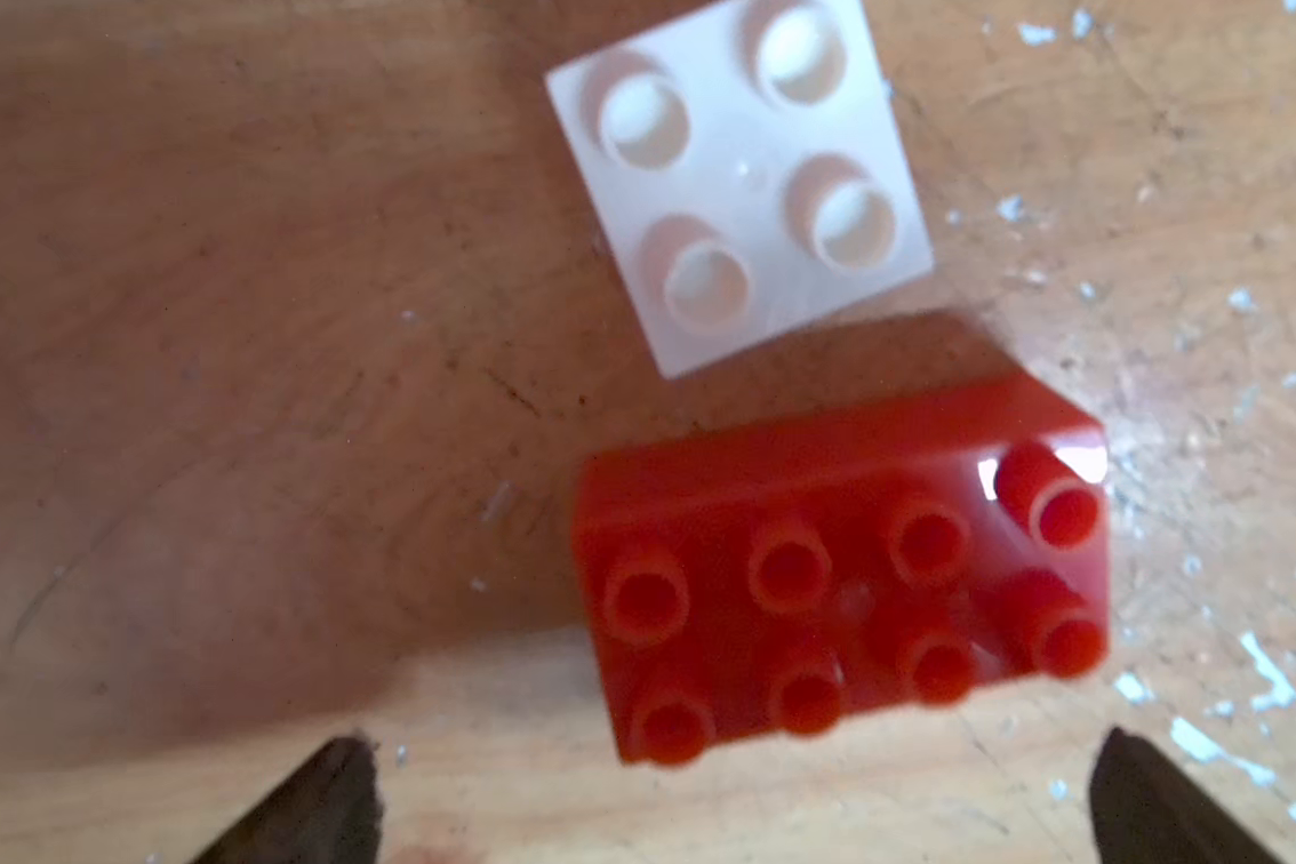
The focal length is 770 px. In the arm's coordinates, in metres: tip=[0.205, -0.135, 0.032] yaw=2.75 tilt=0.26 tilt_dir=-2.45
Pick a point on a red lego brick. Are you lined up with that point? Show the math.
Red lego brick: pixel (844, 578)
Going straight down, the gripper lands at: (708, 670)
Offset right in the picture ≈ 0.013 m
Offset up in the picture ≈ 0.025 m
Picture right, in the arm's axes = (cos(yaw), sin(yaw)) = (cos(2.75), sin(2.75)) = (-0.924, 0.382)
Picture up, in the arm's axes = (-sin(yaw), cos(yaw)) = (-0.382, -0.924)
Move = offset right × picture right + offset up × picture up = 0.013 × (-0.924, 0.382) + 0.025 × (-0.382, -0.924) = (-0.022, -0.018) m
Target = tip + move = (0.205, -0.135) + (-0.022, -0.018) = (0.183, -0.153) m
Distance to move = √((-0.022)² + (-0.018)²) = 0.028 m
Lined up (within 0.02 m)? 0.028 ≥ 0.02, so no
